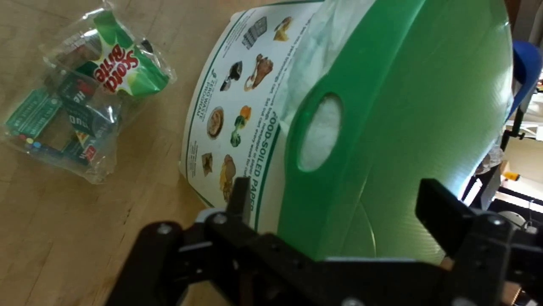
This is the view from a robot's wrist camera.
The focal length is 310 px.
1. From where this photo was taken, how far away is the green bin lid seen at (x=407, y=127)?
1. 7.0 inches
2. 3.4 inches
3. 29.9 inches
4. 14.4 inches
1. 7.0 inches
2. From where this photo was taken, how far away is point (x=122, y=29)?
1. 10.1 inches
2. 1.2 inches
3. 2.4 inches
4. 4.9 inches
1. 10.1 inches
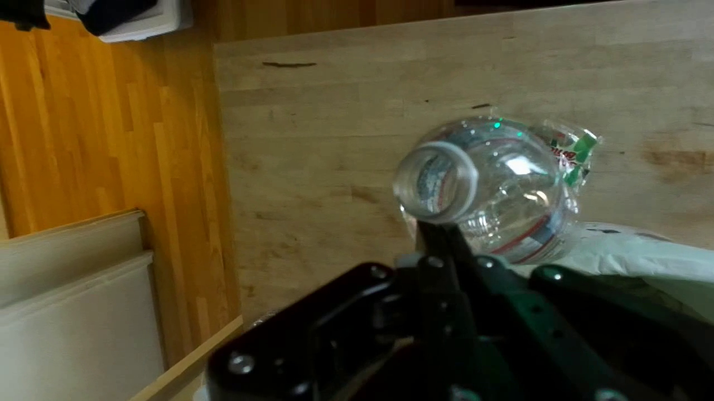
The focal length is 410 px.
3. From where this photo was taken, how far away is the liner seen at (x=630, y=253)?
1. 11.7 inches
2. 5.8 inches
1. 11.7 inches
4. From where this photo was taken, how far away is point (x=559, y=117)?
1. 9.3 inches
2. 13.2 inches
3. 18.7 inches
3. 18.7 inches
